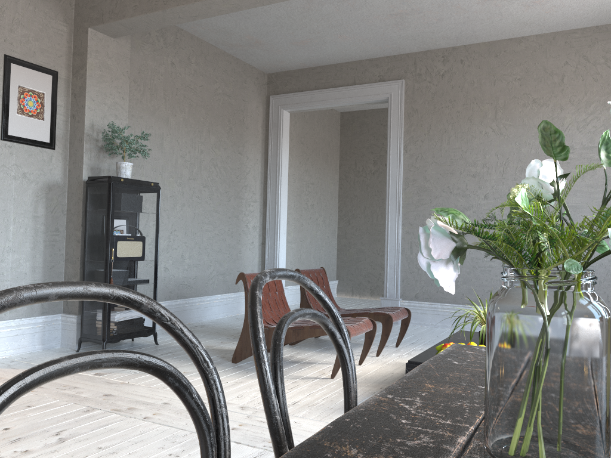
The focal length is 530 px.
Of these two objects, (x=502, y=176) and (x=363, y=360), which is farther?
(x=502, y=176)

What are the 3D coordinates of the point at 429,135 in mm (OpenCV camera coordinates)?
(1210, -1120, 6296)

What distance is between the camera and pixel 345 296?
367 inches

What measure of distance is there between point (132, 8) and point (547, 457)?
4694mm

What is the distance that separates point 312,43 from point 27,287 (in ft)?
19.9

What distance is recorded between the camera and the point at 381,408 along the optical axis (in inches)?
30.8

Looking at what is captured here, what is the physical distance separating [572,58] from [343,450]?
5.99m

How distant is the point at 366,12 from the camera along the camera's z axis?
17.6 feet

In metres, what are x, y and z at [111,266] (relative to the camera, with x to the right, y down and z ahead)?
(-1.77, 0.31, 4.31)

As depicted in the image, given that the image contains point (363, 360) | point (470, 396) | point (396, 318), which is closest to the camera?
point (470, 396)

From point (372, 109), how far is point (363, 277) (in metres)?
2.93

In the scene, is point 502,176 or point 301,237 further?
point 301,237

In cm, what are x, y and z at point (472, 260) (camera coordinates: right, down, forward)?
(164, 36, 602)

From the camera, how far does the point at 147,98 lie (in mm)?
5443

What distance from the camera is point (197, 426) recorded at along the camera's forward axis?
2.32 feet

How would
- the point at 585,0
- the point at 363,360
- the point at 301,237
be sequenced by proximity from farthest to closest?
1. the point at 301,237
2. the point at 585,0
3. the point at 363,360

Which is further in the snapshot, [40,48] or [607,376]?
[40,48]

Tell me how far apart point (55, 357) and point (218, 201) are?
9.17 ft

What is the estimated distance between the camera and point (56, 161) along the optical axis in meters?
4.54

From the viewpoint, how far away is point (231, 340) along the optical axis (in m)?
5.08

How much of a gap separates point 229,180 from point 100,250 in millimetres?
2544

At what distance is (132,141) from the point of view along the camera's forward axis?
14.8ft

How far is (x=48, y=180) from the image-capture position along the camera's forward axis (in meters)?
4.48
